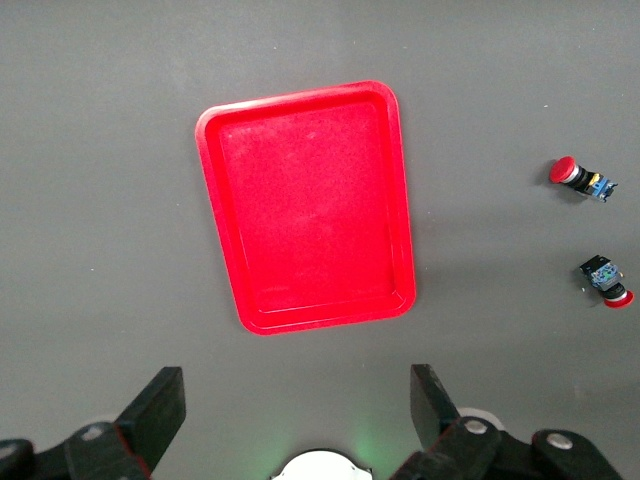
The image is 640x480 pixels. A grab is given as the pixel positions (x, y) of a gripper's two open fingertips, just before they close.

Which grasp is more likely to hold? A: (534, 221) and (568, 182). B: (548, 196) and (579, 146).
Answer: B

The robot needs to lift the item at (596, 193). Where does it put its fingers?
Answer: [[566, 196], [589, 163]]

